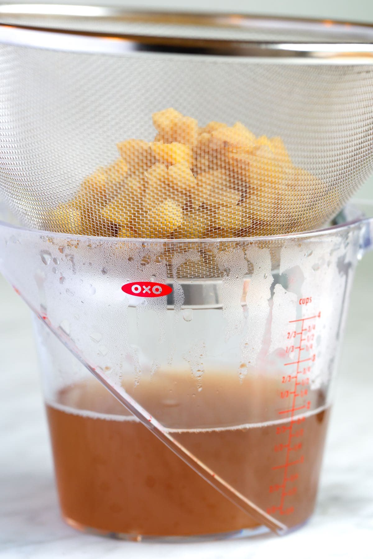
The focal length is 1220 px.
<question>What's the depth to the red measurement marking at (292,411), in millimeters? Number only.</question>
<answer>490</answer>
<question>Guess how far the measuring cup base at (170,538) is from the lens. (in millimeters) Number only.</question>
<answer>491</answer>
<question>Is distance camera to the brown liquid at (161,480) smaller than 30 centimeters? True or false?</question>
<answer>false</answer>
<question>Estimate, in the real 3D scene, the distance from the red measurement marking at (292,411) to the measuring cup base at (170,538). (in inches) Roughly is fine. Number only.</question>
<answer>3</answer>
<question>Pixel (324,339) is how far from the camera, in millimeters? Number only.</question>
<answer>493</answer>
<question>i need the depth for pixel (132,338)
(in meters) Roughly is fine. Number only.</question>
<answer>0.47</answer>
